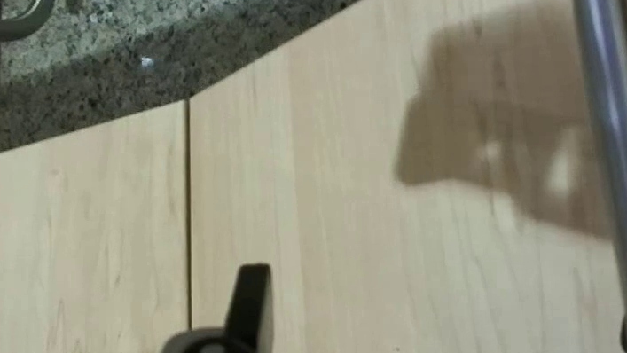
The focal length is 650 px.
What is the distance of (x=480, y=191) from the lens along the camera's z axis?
24.9cm

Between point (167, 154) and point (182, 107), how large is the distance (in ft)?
0.082

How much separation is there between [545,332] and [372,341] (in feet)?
0.216

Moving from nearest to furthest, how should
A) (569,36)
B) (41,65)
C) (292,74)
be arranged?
(569,36), (292,74), (41,65)

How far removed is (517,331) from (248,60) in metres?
0.542

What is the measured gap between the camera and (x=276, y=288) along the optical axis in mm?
278

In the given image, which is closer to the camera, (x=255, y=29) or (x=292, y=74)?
(x=292, y=74)

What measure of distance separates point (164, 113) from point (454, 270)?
17.1 centimetres

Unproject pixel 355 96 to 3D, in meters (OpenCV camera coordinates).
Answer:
(0.018, -0.035, 0.286)

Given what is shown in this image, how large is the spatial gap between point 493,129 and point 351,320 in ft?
0.308

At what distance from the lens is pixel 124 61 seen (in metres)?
0.809

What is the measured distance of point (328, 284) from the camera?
0.878 ft

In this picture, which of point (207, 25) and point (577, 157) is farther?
point (207, 25)

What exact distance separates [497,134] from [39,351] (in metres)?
0.251

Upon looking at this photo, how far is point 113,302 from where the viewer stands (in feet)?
1.046

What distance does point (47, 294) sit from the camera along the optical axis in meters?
0.341

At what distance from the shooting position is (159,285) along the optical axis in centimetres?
30.8

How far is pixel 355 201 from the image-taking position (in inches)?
10.72

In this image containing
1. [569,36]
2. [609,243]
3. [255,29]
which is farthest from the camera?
[255,29]

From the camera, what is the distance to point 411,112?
10.69 inches

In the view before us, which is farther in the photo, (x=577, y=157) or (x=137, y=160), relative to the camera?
(x=137, y=160)

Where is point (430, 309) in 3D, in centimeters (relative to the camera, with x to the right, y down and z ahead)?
(4.5, 5.1, 24.5)

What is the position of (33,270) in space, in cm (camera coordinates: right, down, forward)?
(-15.0, 5.0, 35.0)
